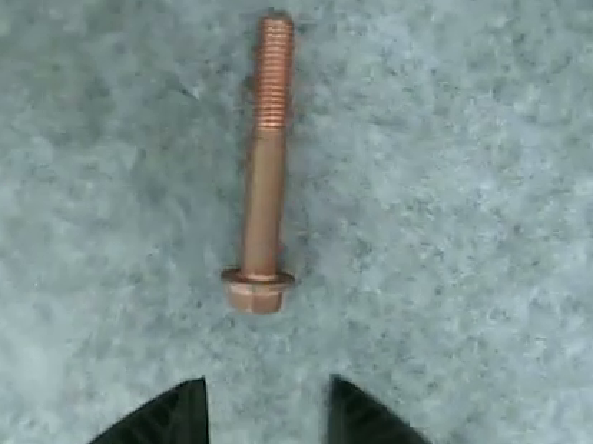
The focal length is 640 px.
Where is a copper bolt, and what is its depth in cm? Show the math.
Location: (262, 162)
Endpoints: (257, 312), (259, 20)
Span in pixels = sqrt((259 - 257)^2 + (312 - 20)^2) = 292 px
Real span ≈ 7.5 cm
Depth = focal length * real span / span in pixels = 640 * 7.5 / 292 = 16.4 cm
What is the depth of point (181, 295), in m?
0.19
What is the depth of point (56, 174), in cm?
17.9
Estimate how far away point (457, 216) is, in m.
0.18
